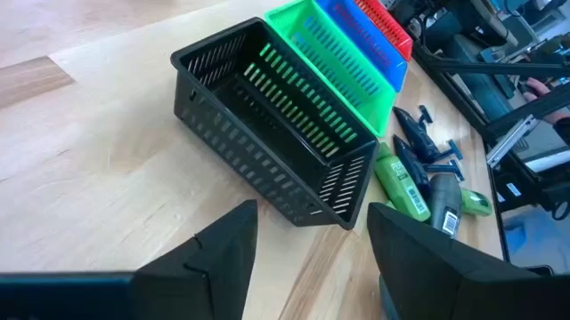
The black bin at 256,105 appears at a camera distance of 279 mm.
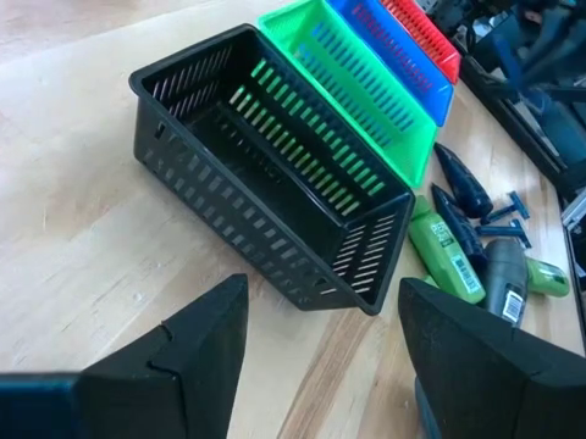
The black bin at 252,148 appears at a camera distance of 280 mm.
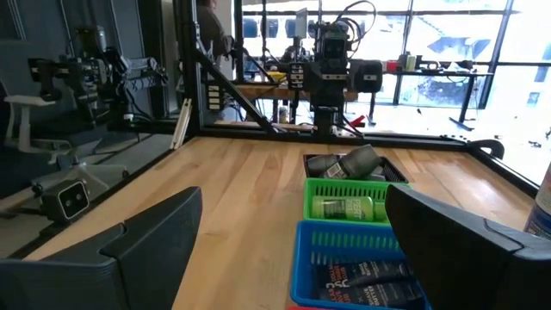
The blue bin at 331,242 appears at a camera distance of 320 mm.
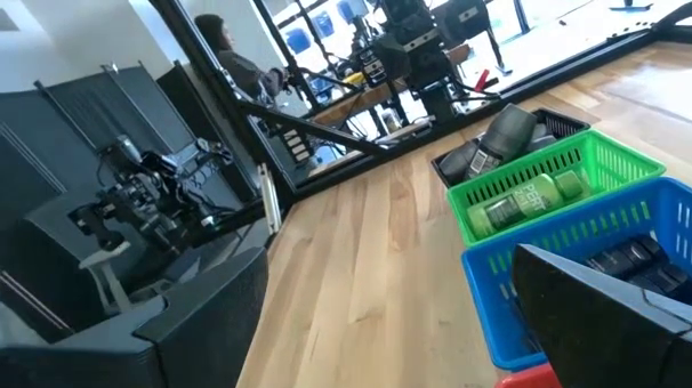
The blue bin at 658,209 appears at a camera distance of 261 mm.
